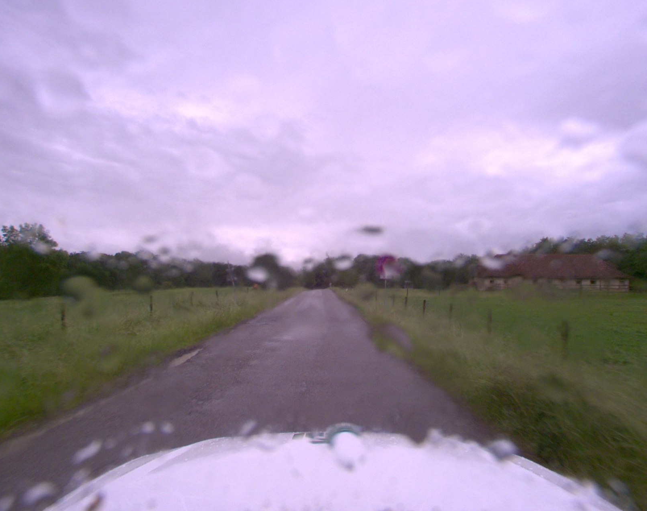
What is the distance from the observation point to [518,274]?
3054 inches

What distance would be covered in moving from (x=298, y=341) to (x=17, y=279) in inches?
2561

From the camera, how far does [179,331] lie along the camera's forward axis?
10.0 m

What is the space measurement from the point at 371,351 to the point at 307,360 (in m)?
2.01

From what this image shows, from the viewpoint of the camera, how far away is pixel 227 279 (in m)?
21.3

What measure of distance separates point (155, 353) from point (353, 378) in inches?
177

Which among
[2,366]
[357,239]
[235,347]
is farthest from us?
[357,239]

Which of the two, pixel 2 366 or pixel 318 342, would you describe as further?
pixel 318 342

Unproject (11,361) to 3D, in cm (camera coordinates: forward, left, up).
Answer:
(597, 492, -165)

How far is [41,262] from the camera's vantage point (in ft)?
205

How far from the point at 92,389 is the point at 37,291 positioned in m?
70.0

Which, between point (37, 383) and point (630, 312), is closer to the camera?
point (37, 383)

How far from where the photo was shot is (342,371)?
674 centimetres

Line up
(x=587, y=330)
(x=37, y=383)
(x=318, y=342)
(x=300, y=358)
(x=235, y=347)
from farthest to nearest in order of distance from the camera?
1. (x=587, y=330)
2. (x=318, y=342)
3. (x=235, y=347)
4. (x=300, y=358)
5. (x=37, y=383)

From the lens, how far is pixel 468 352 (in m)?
6.97

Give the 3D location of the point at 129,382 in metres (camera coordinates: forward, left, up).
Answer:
(6.19, 3.17, -2.04)

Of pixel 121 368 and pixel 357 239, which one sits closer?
pixel 121 368

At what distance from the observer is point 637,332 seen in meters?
15.0

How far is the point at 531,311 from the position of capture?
24.8 meters

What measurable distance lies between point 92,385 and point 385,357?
546 centimetres

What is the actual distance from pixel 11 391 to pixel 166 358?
3121mm

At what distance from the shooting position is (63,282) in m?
62.5

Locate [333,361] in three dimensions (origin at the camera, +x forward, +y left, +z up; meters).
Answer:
(7.72, -0.19, -2.11)
